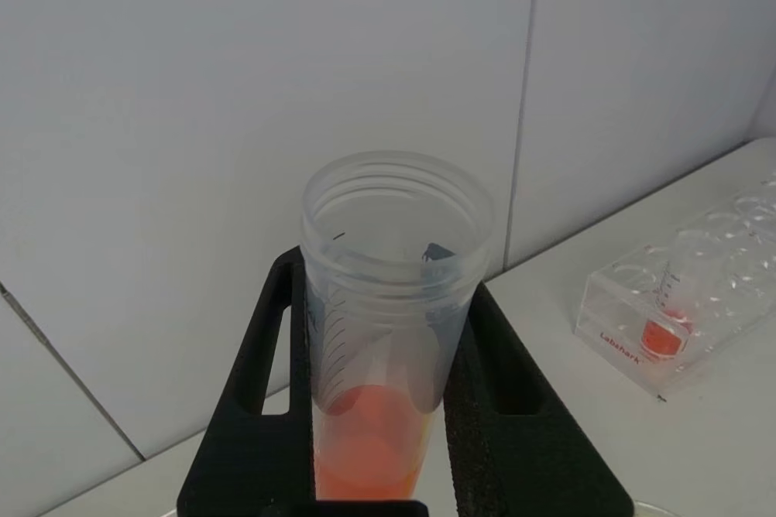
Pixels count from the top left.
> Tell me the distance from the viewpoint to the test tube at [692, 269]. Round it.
~0.34 meters.
